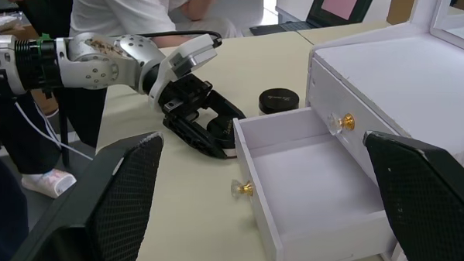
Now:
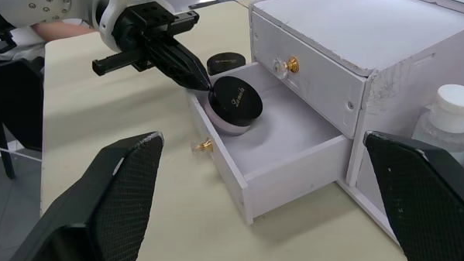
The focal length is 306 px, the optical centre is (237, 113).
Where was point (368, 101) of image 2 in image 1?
hidden
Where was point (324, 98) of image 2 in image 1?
hidden
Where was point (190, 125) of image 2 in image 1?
[233, 160]
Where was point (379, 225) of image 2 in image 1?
out of view
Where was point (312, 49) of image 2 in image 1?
[372, 112]
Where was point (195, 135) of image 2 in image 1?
[237, 171]
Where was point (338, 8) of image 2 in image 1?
[407, 67]
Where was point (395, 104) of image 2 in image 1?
hidden
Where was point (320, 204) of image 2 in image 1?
out of view
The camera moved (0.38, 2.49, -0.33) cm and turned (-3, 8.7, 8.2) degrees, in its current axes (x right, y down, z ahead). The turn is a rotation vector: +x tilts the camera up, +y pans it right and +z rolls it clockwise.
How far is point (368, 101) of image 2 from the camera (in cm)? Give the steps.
Same point in image 1: hidden, so can't triangulate
Depth ≈ 19.6 cm
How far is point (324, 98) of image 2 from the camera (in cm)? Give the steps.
Same point in image 1: hidden, so can't triangulate
Depth ≈ 23.2 cm
